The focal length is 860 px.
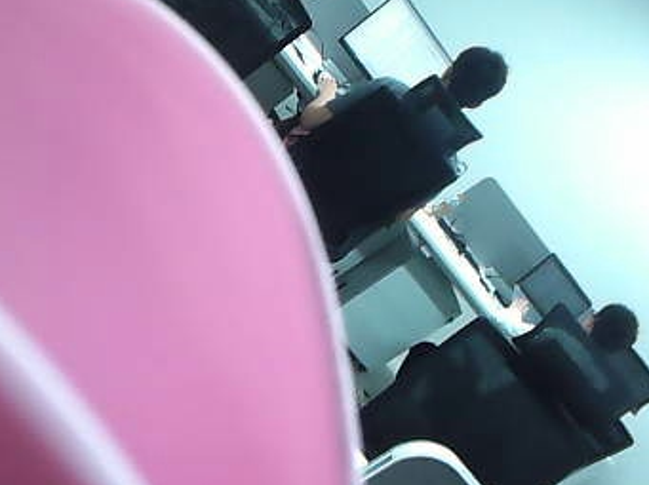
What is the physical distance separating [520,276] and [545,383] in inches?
95.78

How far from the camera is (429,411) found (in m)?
2.32

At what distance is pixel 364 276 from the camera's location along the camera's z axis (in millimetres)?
4340

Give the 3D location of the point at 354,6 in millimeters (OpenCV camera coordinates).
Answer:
(146, -1122, 4070)

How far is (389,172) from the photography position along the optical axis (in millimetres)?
3267

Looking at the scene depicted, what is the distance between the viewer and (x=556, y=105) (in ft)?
14.53

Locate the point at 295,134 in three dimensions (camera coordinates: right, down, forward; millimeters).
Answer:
(-112, -427, 3379)

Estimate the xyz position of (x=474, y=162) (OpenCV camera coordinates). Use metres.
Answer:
(0.775, -0.415, 4.512)

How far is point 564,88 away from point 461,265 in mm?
1062

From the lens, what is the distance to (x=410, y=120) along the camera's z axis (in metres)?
3.15

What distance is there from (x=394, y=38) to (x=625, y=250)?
5.889 ft

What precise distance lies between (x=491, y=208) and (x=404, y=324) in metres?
0.76

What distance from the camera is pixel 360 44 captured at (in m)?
3.92

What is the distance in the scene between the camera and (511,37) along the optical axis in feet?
14.06

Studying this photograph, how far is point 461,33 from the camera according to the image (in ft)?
13.96

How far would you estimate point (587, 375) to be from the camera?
86.74 inches

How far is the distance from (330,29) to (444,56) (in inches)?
21.95
